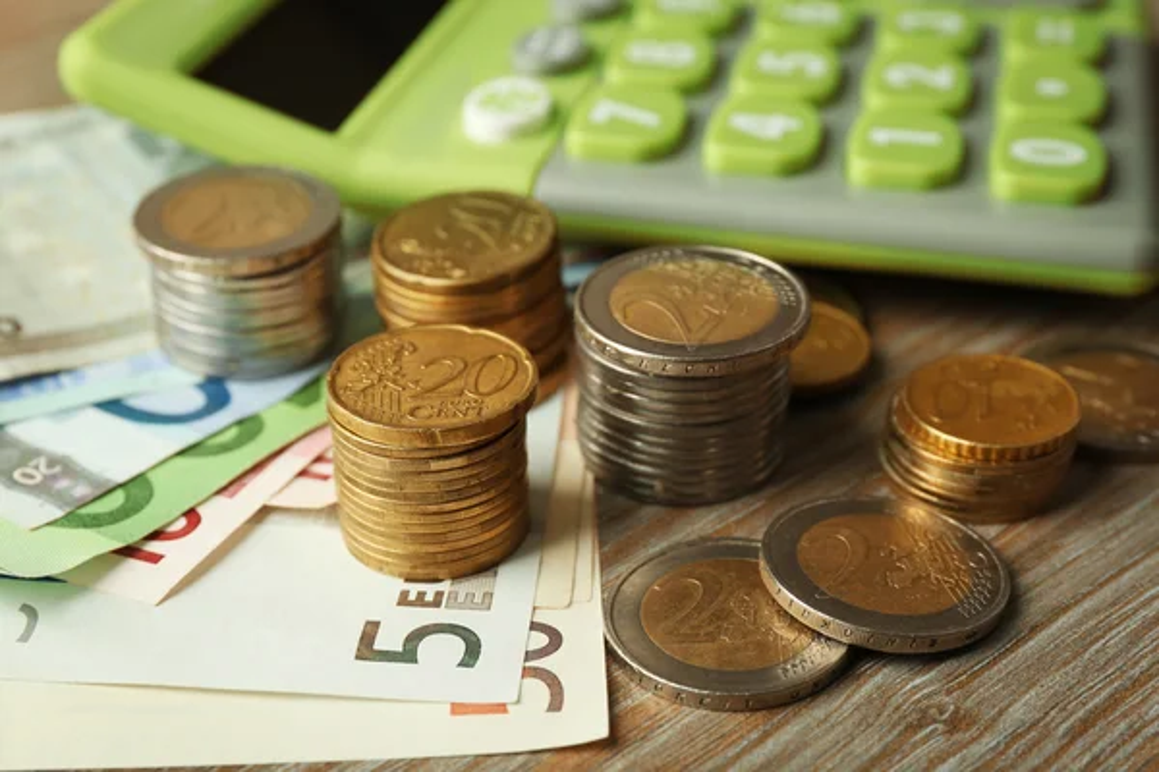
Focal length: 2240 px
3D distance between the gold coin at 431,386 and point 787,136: 6.8 centimetres
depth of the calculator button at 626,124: 28.2 centimetres
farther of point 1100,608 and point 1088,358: Point 1088,358
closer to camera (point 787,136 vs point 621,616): Point 621,616
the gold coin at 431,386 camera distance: 23.5 centimetres
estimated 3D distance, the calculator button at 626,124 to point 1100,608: 8.9 centimetres
